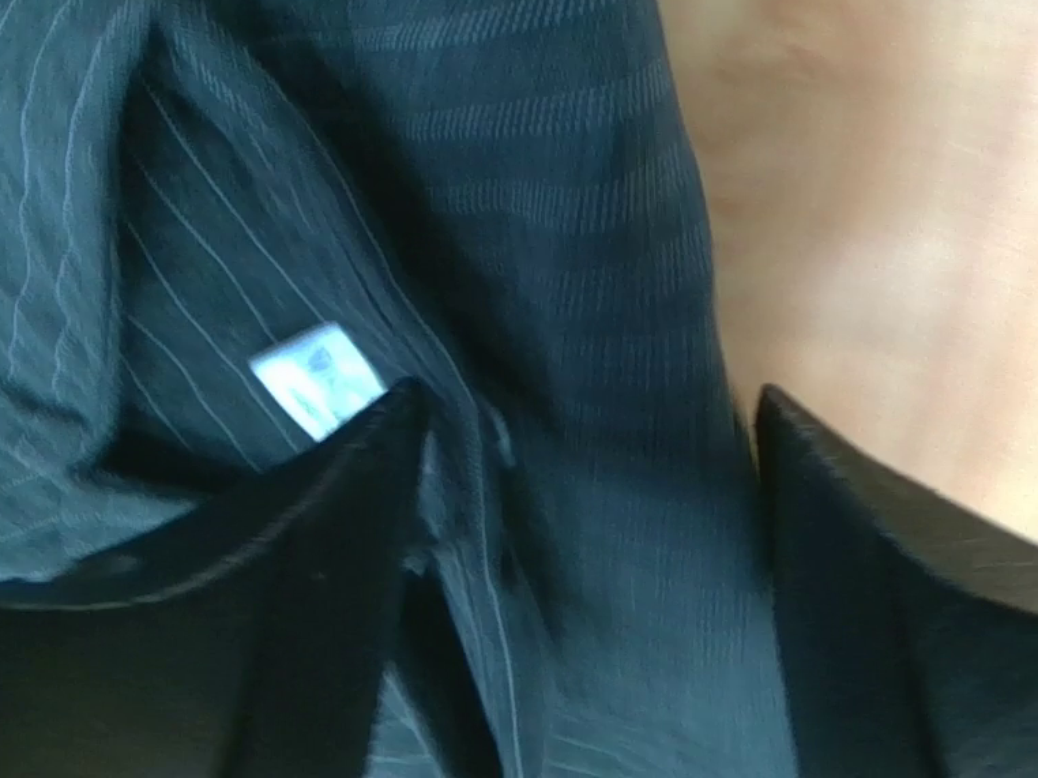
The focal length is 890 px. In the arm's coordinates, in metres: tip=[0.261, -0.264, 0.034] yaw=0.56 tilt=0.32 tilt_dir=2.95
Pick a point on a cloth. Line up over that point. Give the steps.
Cloth: at (190, 74)
Where the gripper would land: (588, 408)
Error right in the picture: about -0.062 m
Error up in the picture: about 0.051 m
Picture right, in the arm's axes = (cos(yaw), sin(yaw)) = (cos(0.56), sin(0.56)) = (0.847, 0.531)
Picture up, in the arm's axes = (-sin(yaw), cos(yaw)) = (-0.531, 0.847)
Move = error right * picture right + error up * picture up = -0.062 * (0.847, 0.531) + 0.051 * (-0.531, 0.847) = (-0.080, 0.010) m
Target = tip + move = (0.261, -0.264) + (-0.080, 0.010) = (0.181, -0.254) m
Distance to move = sqrt((-0.080)^2 + 0.010^2) = 0.081 m
Lined up to begin with (within 0.02 m)? 0.081 >= 0.02, so no
